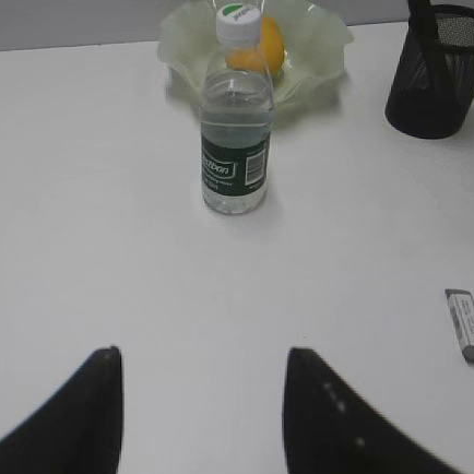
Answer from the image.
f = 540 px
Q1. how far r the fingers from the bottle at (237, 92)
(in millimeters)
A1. 319

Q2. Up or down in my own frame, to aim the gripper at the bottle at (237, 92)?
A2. up

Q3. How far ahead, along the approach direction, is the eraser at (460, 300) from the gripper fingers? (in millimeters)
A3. 266

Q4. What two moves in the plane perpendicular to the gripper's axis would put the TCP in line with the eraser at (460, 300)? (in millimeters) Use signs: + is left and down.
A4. (-198, 110)

